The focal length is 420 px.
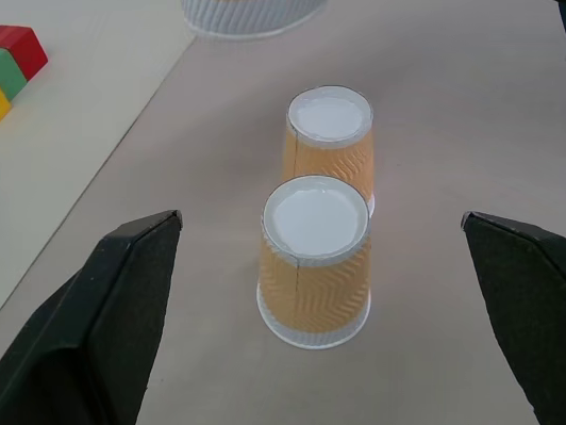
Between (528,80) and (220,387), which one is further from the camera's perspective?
(528,80)

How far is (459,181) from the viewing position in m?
0.318

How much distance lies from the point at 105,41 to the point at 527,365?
520mm

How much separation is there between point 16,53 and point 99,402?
462mm

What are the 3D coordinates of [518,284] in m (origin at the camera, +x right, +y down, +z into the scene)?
(0.046, 0.014, 0.081)

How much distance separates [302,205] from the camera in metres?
0.201

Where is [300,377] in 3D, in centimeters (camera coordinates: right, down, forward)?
(1.0, 9.3, 24.0)

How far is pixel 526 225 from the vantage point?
8.3 centimetres

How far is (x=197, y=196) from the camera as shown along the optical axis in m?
0.328

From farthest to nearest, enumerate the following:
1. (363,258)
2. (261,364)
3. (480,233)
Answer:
(261,364) → (363,258) → (480,233)

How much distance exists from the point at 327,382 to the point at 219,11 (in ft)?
0.667

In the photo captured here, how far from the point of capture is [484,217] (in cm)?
9.4

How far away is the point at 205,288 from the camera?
27.8 centimetres

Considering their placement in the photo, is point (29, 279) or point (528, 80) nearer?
point (29, 279)

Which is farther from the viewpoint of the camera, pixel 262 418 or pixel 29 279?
pixel 29 279

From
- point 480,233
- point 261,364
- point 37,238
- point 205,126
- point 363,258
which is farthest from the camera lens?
point 205,126

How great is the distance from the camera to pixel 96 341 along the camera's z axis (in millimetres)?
61

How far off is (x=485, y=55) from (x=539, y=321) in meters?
0.415

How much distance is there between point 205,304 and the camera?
0.890ft

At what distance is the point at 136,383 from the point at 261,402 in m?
0.176

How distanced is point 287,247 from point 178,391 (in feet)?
0.386

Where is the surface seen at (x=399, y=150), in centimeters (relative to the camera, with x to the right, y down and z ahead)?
(9.5, -5.0, 34.2)

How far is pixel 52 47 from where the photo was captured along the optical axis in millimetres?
473
